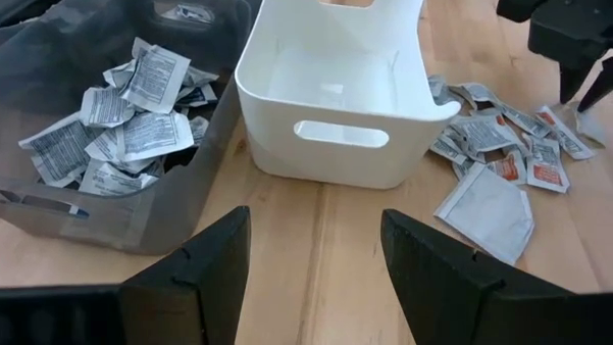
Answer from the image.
Q: If the end effector travels 30 cm straight along where it's pointed, does it stop short of the wrong grey bin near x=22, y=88? True or false?
A: False
Q: Give the lateral move that would center the gripper on the wrong grey bin.
A: The side offset from the fingertips to the wrong grey bin works out to 19.7 cm to the left.
Q: In the gripper frame, how far must I translate up or down so I'm aligned with the wrong grey bin?
A: According to the wrist camera, the wrong grey bin sits relative to the claw's center line at 2.8 cm up.
